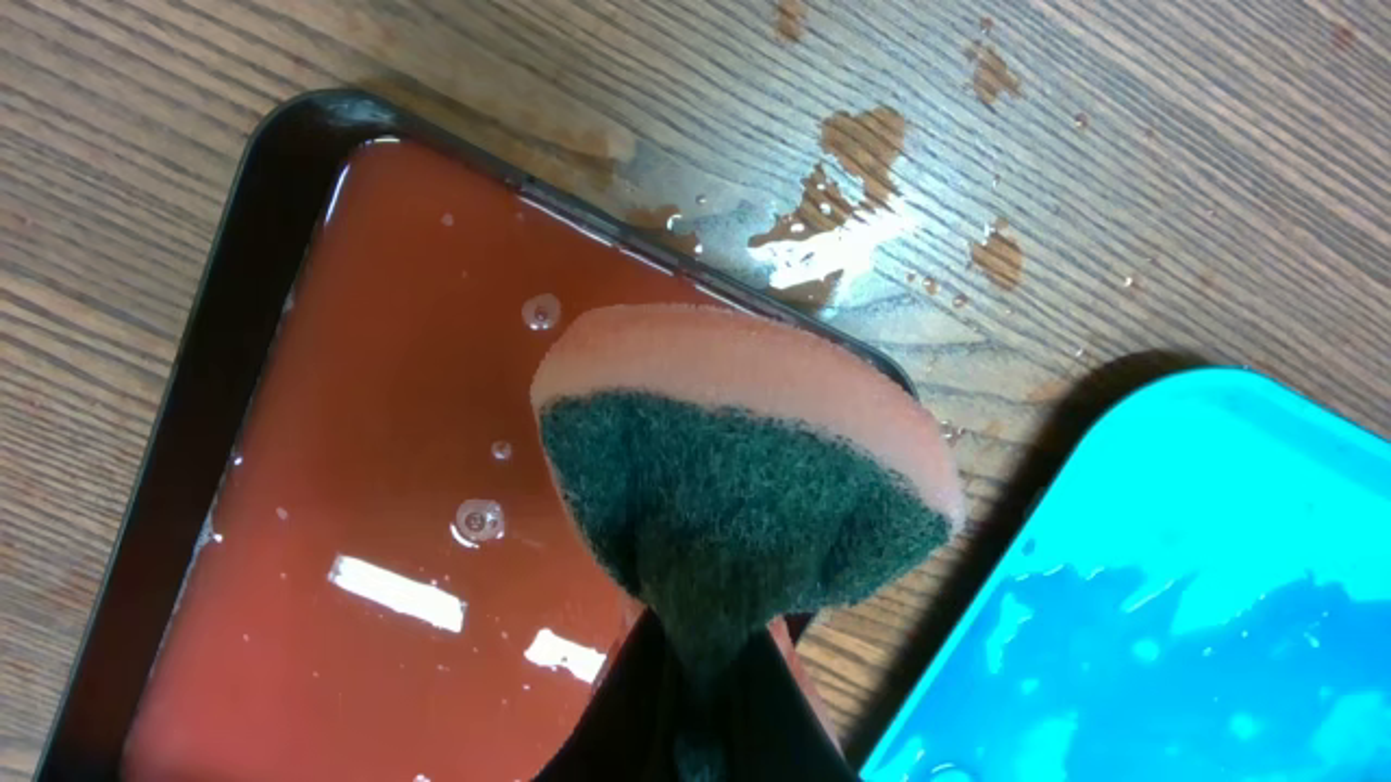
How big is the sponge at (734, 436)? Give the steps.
Real size ≈ 4.0 cm
Endpoints: (661, 305), (830, 607)
Size in the image = sqrt((830 - 661)^2 + (607 - 305)^2) = 346 px
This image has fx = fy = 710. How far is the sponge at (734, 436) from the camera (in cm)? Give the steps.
Depth = focal length * real size / size in the image = 710 * 4.0 / 346 = 8.2 cm
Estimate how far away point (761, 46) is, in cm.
20.5
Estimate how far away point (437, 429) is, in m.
0.224
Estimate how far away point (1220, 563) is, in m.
0.260
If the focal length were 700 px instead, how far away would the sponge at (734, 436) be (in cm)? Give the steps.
Depth = focal length * real size / size in the image = 700 * 4.0 / 346 = 8.1 cm
